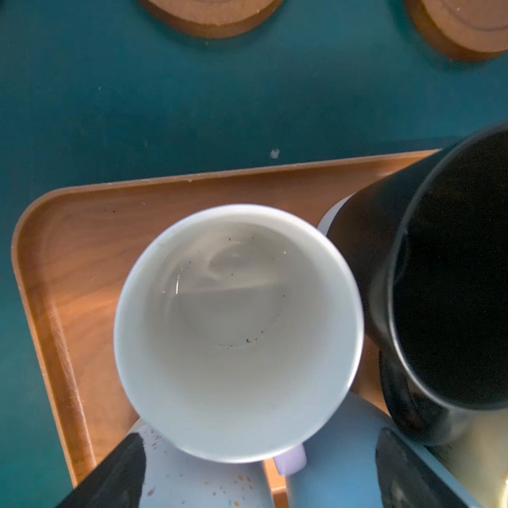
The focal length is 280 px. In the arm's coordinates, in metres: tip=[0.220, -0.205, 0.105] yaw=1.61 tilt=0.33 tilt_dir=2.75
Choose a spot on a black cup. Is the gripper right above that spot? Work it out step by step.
Black cup: at (482, 244)
Spot straight below the gripper: (236, 338)
Error right in the image ≈ 0.111 m
Error up in the image ≈ 0.059 m
Image right, in the arm's axes = (cos(yaw), sin(yaw)) = (cos(1.61), sin(1.61)) = (-0.039, 0.999)
Image up, in the arm's axes = (-sin(yaw), cos(yaw)) = (-0.999, -0.039)
Move = error right × image right + error up × image up = 0.111 × (-0.039, 0.999) + 0.059 × (-0.999, -0.039) = (-0.063, 0.109) m
New position = tip + move = (0.220, -0.205) + (-0.063, 0.109) = (0.157, -0.096) m
Length of the move = √((-0.063)² + 0.109²) = 0.126 m
Lined up (within 0.02 m)? 0.126 ≥ 0.02, so no
